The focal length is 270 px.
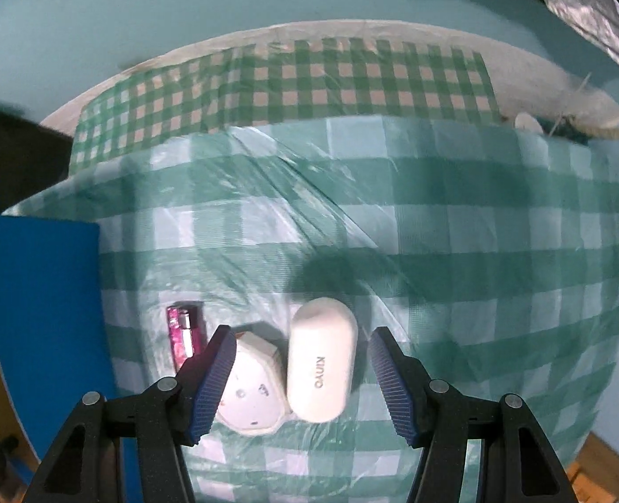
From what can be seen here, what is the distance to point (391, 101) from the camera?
48.3cm

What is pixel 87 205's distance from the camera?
0.177 meters

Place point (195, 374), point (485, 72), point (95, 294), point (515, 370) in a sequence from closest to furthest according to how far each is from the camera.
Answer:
point (195, 374) < point (515, 370) < point (95, 294) < point (485, 72)

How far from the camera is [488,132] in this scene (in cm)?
14.3

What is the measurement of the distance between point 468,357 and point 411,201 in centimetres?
10.8

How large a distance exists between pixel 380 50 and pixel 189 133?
46.1cm

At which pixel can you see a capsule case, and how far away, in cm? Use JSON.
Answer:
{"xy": [322, 360], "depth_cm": 13.3}

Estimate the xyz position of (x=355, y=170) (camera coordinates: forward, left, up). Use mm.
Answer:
(156, -27, 48)

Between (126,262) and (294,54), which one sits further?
(294,54)

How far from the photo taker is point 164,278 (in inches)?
6.68

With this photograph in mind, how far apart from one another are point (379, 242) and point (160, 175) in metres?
0.155

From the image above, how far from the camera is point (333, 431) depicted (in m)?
0.158

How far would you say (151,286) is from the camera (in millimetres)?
171

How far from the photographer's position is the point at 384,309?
15.5 cm

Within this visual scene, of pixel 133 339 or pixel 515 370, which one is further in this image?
pixel 133 339

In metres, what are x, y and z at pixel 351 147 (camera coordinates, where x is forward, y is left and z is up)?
(0.156, -0.026, 0.063)

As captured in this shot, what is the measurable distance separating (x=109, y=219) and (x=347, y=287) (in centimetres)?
18.9

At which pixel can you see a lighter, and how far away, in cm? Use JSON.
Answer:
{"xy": [185, 335], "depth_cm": 15.7}

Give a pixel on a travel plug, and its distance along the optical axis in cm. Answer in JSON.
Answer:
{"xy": [253, 389], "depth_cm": 14.2}

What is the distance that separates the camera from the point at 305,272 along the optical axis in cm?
16.0
